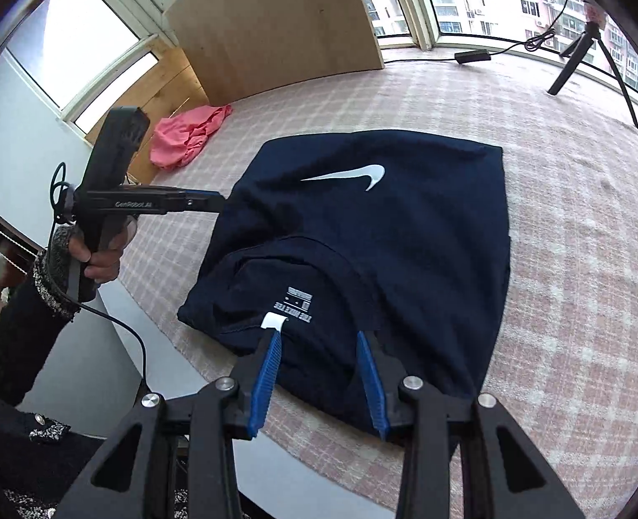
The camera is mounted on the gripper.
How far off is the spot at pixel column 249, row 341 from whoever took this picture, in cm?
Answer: It's roughly 23.5 cm from the lens.
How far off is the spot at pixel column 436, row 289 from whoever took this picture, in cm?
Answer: It's roughly 19.9 cm from the lens.
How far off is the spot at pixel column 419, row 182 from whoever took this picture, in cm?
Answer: It's roughly 25.1 cm from the lens.
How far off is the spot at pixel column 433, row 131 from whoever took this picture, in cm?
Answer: It's roughly 29.0 cm from the lens.
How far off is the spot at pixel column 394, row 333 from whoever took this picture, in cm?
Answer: It's roughly 19.8 cm from the lens.
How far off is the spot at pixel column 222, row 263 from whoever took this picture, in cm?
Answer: It's roughly 28.3 cm from the lens.
